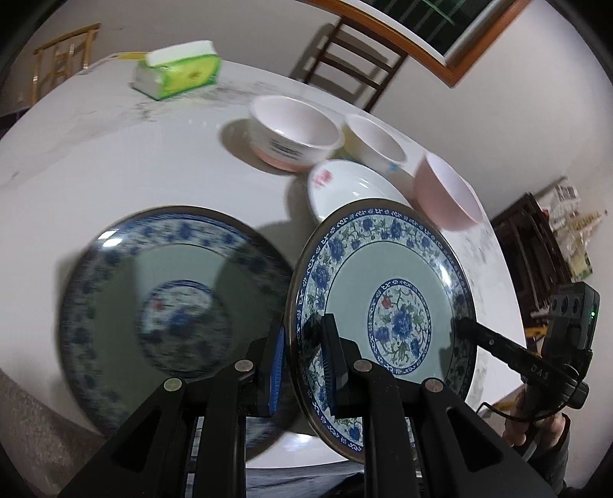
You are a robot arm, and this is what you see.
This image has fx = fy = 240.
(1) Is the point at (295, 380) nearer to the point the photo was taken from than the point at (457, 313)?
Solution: yes
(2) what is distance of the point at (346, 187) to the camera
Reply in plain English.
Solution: The distance between the lens and the point at (346, 187) is 29.4 cm.
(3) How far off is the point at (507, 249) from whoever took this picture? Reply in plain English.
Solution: The distance from the camera to the point at (507, 249) comes out to 156.0 cm.
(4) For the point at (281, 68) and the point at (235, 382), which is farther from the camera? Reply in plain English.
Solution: Of the point at (281, 68) and the point at (235, 382), the one with the larger depth is the point at (281, 68).
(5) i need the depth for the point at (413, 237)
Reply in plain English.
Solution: By my estimate, the point at (413, 237) is 18.6 cm from the camera.
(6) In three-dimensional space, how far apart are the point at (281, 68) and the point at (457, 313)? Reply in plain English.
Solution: The point at (281, 68) and the point at (457, 313) are 117.0 cm apart.
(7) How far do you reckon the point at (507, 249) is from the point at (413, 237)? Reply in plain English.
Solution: Measured point to point, the point at (507, 249) and the point at (413, 237) are 221.8 cm apart.
